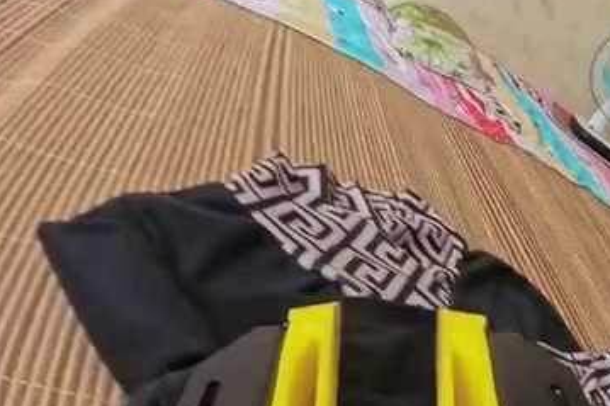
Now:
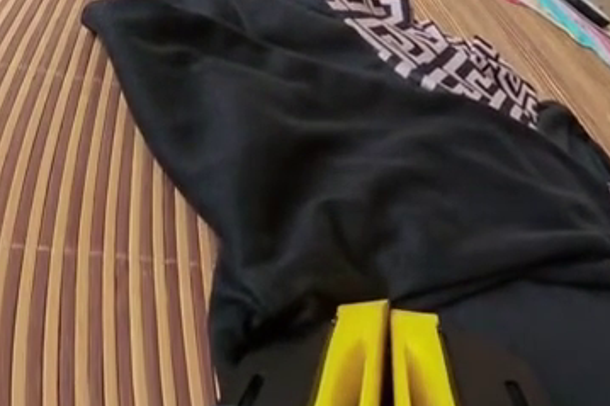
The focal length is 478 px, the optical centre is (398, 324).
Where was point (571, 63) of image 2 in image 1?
[549, 206]
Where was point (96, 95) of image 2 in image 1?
out of view
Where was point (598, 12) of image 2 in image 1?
out of view
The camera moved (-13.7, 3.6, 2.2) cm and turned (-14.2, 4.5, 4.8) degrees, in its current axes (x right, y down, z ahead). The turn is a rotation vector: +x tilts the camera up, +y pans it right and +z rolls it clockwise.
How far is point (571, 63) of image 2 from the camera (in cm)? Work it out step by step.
Match in image 1: (549, 206)
Lens distortion: too large to triangulate
Depth by eye ≈ 83.8 cm
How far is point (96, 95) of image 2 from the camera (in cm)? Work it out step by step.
Match in image 1: out of view, so can't triangulate
Depth by eye ≈ 18.8 cm
